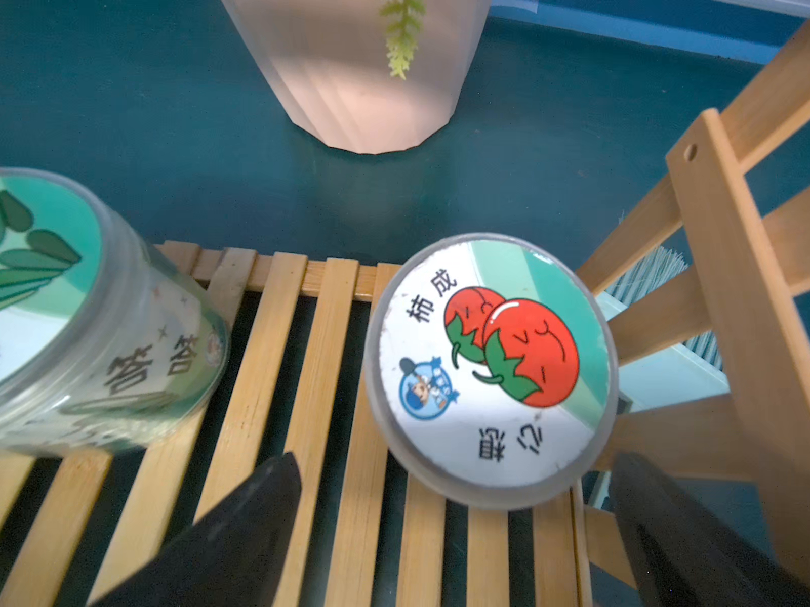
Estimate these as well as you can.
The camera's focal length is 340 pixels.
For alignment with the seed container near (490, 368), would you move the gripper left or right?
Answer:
Right
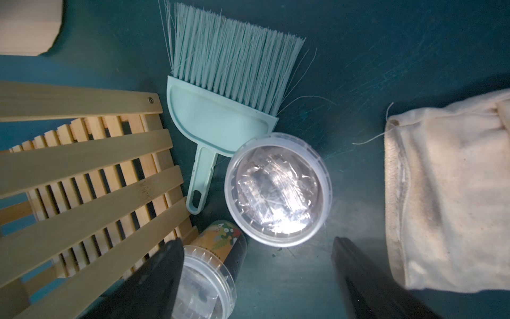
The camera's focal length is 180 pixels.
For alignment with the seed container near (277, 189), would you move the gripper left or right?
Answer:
Right
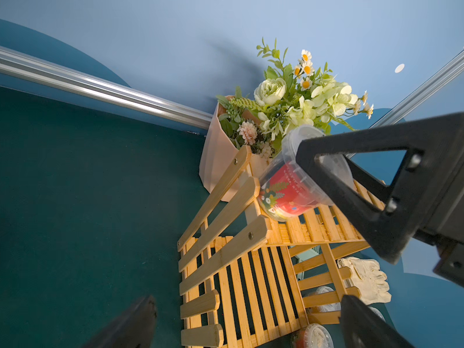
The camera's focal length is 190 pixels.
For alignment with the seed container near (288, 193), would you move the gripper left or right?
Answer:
Right
